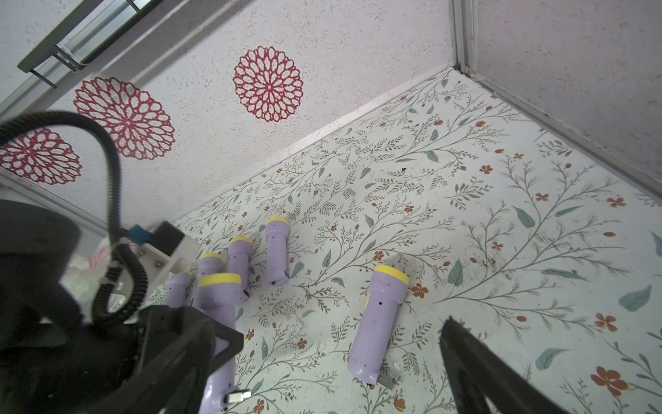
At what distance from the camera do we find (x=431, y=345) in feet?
0.87

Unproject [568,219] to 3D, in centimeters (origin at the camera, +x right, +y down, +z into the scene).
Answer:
(28.6, 1.9, 27.4)

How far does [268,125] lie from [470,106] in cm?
49.2

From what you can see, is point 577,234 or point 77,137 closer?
point 577,234

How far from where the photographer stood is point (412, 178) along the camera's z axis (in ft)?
1.36

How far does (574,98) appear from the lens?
1.189 feet

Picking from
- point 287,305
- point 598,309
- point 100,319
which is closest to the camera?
point 100,319

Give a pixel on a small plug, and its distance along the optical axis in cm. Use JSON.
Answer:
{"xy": [236, 397], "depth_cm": 24.1}

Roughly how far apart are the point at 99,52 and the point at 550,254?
78.1 centimetres

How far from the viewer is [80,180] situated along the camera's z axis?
67.4 centimetres

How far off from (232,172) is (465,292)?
0.68 metres

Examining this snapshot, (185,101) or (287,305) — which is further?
(185,101)

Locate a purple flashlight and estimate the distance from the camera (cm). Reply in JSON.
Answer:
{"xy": [219, 305], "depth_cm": 25.6}

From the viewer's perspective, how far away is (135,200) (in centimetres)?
74.2

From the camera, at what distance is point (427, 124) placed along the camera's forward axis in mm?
482

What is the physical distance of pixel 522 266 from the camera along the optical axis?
26.8 centimetres

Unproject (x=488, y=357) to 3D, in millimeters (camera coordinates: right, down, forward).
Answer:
(50, 45, 72)

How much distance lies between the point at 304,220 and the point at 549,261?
375 mm

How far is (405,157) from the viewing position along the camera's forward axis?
0.46 m
